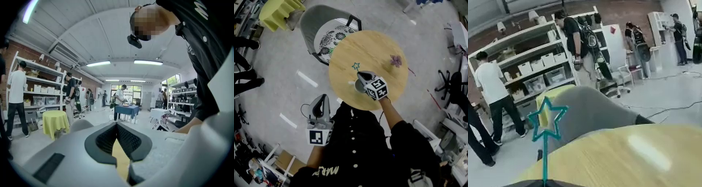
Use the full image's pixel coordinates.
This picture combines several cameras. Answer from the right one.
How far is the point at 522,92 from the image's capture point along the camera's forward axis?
2367mm

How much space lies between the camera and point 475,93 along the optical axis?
7.950ft

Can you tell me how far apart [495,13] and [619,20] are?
11.785 feet

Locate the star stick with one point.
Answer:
[544, 156]

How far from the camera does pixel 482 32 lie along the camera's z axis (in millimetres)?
2365

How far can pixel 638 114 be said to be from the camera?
571 millimetres

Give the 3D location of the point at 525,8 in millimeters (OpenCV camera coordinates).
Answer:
(-1317, -2214, 2627)

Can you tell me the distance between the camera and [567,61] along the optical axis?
2.795m

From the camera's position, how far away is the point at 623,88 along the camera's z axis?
2.912 m

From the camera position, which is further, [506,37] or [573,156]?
[506,37]

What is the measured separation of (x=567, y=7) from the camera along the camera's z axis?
3202 mm

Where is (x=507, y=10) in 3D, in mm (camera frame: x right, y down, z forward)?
(-1707, -2177, 2428)

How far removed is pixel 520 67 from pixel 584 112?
2205 mm

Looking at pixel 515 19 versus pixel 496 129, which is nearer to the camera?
pixel 496 129

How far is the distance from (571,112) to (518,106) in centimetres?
218.2

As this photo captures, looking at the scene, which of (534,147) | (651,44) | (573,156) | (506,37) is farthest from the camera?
(651,44)

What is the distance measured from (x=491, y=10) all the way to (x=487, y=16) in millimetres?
236

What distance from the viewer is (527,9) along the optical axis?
2.698m
